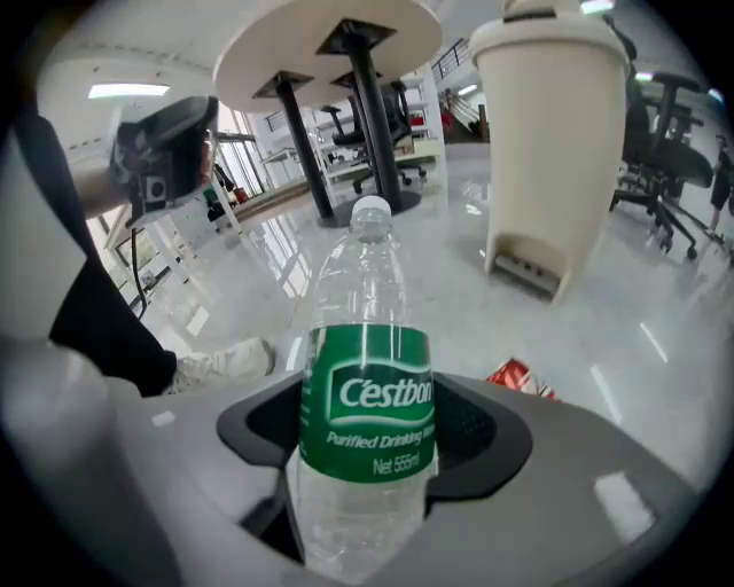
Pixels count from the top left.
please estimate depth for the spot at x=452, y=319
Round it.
27 cm
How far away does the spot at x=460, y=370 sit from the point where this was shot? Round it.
21 cm
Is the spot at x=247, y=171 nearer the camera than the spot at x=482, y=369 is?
no
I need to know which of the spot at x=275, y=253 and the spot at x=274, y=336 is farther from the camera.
the spot at x=275, y=253
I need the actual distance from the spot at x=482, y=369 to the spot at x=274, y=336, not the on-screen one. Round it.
40 cm
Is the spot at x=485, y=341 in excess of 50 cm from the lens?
no
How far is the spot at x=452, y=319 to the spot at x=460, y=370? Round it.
9 cm
